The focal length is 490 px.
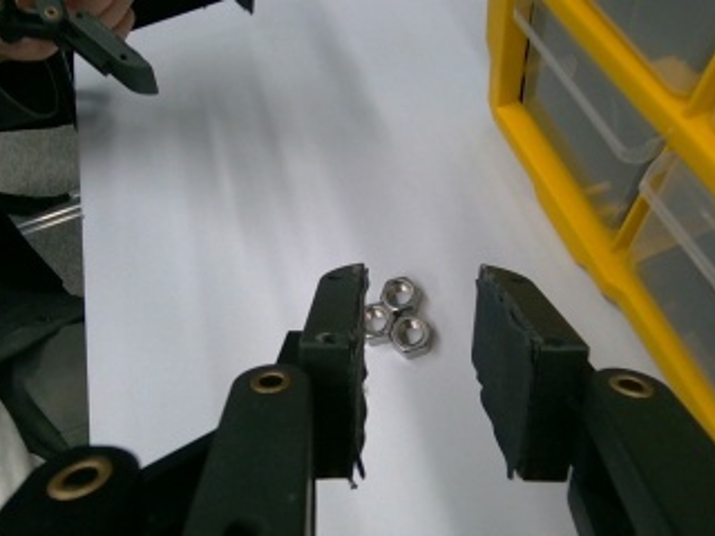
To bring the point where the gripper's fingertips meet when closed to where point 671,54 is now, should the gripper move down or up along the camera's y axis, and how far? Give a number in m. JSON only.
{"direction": "up", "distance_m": 0.083}

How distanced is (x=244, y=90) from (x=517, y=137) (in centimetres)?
22.3

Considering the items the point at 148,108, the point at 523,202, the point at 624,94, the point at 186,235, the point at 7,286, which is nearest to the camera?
the point at 624,94

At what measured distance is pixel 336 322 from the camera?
3.11 inches

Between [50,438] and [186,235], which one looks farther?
[50,438]

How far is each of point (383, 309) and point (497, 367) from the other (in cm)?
18.1

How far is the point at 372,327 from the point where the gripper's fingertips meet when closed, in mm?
159

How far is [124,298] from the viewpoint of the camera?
1.044 feet

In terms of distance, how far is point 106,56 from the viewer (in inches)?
8.79

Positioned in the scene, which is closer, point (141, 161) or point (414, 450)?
point (414, 450)

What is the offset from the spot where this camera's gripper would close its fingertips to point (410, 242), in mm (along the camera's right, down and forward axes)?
(20, -23, 191)

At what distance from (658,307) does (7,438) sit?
0.419 meters

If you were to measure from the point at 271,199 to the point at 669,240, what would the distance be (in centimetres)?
23.8

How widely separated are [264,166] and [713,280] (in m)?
0.280

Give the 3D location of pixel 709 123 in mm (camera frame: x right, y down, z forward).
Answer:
(122, -50, 164)

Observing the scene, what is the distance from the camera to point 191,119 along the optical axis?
389 millimetres

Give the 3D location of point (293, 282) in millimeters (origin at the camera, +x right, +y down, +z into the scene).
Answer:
(-39, 9, 304)

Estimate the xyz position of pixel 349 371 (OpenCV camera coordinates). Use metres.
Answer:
(-0.001, 0.016, 0.073)

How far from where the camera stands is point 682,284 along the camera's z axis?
8.19 inches

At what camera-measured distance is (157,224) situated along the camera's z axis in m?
0.343

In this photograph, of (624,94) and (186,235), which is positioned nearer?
(624,94)

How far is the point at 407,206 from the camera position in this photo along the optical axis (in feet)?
1.039

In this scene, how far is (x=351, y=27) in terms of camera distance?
411 mm

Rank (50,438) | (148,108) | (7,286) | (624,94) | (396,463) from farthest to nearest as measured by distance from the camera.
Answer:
1. (7,286)
2. (148,108)
3. (50,438)
4. (396,463)
5. (624,94)

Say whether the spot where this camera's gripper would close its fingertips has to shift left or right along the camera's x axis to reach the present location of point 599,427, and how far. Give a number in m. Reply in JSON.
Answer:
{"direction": "right", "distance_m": 0.019}

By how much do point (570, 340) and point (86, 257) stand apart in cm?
34.4

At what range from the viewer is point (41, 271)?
52.9cm
